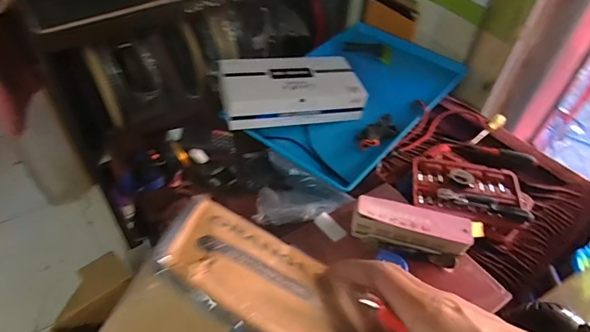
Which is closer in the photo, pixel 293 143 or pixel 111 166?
pixel 293 143

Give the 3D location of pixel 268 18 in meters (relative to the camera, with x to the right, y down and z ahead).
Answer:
(-0.102, -0.556, 1.492)

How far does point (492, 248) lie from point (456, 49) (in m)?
0.817

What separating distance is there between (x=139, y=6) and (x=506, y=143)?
1.170 m

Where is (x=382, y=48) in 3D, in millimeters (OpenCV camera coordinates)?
(315, -423, 1422)

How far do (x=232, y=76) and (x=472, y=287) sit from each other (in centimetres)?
80.5

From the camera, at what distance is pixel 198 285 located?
21.1 centimetres

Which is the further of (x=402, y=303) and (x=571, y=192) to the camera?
(x=571, y=192)

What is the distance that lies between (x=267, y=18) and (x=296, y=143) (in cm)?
64.9

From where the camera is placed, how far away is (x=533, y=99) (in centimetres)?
155.6

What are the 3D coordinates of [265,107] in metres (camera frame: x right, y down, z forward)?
(-0.081, -0.160, 1.084)

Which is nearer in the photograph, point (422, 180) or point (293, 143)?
point (422, 180)

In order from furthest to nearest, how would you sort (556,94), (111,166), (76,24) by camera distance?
1. (556,94)
2. (111,166)
3. (76,24)

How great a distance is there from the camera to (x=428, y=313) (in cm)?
23.6

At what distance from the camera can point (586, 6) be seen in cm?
126.6

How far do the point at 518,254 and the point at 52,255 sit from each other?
1853mm

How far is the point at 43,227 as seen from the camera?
1.881m

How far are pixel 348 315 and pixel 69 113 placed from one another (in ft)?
4.321

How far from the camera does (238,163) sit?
1.033m

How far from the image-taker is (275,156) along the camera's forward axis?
1046 mm

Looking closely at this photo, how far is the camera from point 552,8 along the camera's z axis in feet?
4.104

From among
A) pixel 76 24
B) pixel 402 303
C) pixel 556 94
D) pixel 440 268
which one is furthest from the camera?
pixel 556 94

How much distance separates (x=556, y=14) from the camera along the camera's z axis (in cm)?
126.7
